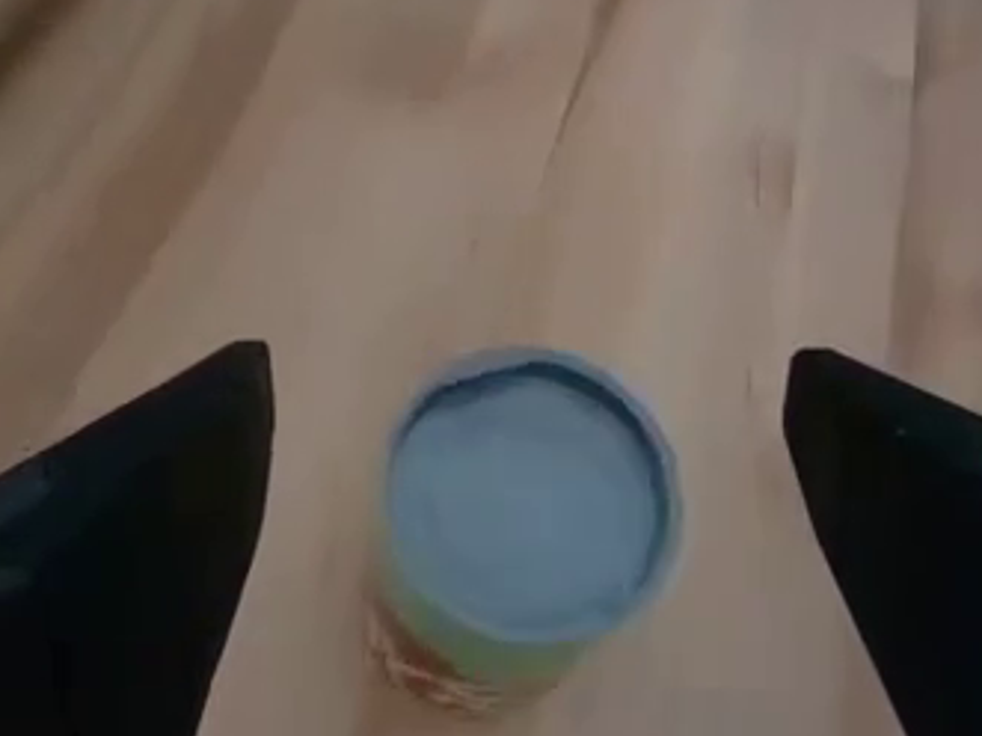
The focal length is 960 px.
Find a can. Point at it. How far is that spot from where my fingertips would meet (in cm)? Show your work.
Where the fingertips would meet: at (552, 402), depth ≈ 11.0 cm
Can: at (526, 508), depth ≈ 20.3 cm
Forward = object depth − fingertip depth = 20.3 − 11.0 = 9.3 cm
Right of the fingertips ≈ 0.3 cm
Down from the fingertips ≈ 3.9 cm
Straight-line distance = √(forward² + right² + down²) = √(9.3² + 0.3² + 3.9²) = 10.1 cm
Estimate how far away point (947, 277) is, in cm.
36.2
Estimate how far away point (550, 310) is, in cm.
32.9
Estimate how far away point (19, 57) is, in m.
0.36
